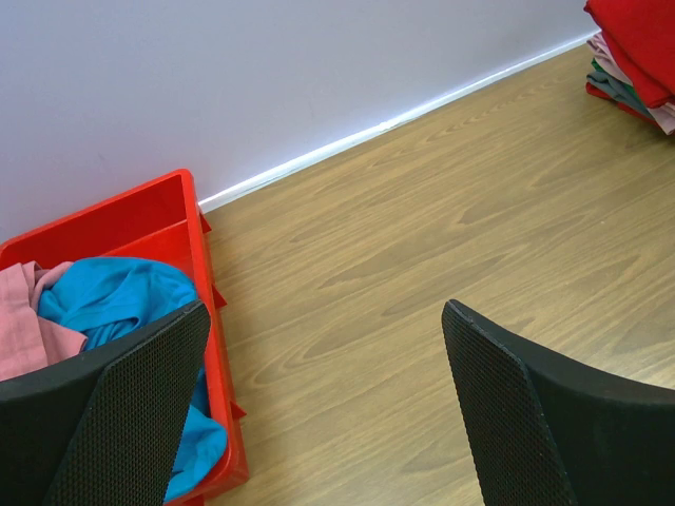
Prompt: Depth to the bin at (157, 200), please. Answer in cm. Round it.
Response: 60

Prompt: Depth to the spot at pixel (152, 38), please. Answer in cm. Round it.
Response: 50

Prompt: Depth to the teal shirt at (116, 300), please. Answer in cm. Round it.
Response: 40

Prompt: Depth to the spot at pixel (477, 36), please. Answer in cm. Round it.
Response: 65

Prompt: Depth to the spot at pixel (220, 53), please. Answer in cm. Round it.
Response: 54

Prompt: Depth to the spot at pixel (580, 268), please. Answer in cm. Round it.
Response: 43

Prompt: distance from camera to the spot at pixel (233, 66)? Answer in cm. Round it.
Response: 55

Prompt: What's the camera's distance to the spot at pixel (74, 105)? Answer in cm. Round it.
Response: 52

